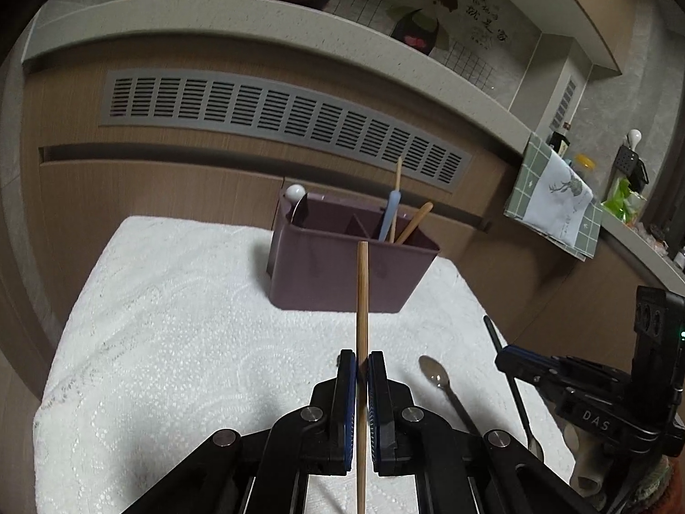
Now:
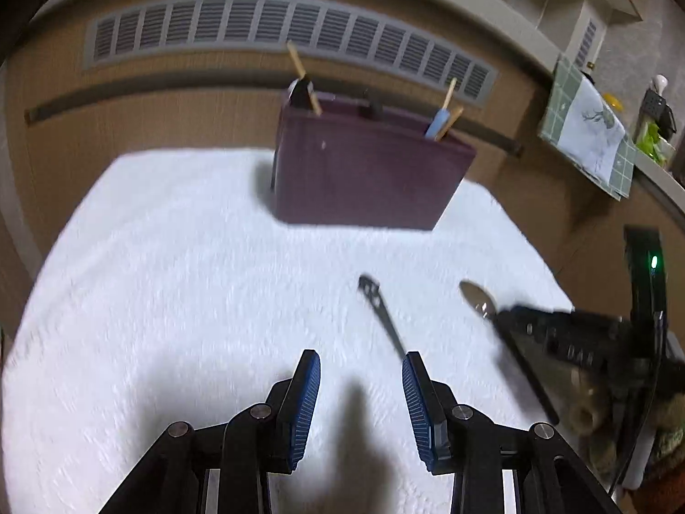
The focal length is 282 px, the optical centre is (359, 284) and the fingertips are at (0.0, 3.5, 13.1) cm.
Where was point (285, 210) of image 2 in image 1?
[279, 298]
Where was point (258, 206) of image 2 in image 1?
[257, 290]
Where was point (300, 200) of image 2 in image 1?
[293, 293]
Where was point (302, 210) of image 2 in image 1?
[293, 299]
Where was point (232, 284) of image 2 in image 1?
[240, 358]
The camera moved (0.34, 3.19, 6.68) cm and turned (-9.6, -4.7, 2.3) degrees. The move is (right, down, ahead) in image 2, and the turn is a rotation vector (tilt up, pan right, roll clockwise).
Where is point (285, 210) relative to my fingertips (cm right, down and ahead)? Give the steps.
Same point in image 1: (279, 298)
Lens distortion: too large to triangulate
Depth by eye ≈ 23.4 cm
Right of the camera ≈ -6.5 cm
Down from the camera ≈ -6.5 cm
Offset = (right, down, depth) − fingertips = (-6.5, -6.5, 23.4) − (0.0, 3.5, 13.1) = (-6.5, -10.0, 10.3) cm
Between the fingers? no
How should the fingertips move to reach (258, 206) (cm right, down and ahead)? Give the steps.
Same point in image 1: (257, 290)
Lens distortion: too large to triangulate
Depth by eye ≈ 25.1 cm
Right of the camera ≈ -9.7 cm
Down from the camera ≈ -7.5 cm
Offset = (right, down, depth) − fingertips = (-9.7, -7.5, 25.1) − (0.0, 3.5, 13.1) = (-9.7, -11.0, 12.0) cm
Between the fingers? no
